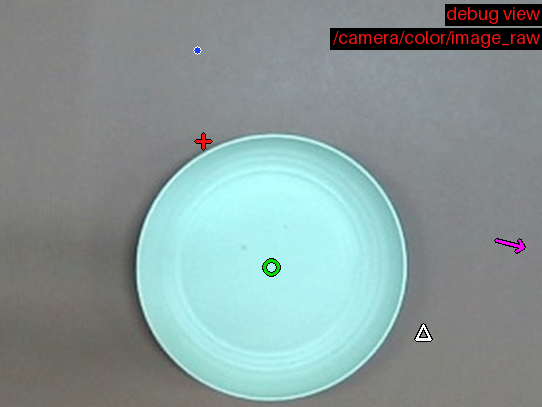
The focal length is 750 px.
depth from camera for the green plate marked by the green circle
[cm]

63.6 cm

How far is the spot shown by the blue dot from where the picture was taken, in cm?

61.9 cm

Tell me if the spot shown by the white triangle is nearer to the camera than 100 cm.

yes

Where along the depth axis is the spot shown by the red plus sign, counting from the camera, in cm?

62.7 cm

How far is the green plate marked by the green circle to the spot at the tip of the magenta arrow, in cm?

21.7 cm

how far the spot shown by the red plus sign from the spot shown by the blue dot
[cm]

7.5 cm

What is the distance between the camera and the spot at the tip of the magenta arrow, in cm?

65.2 cm

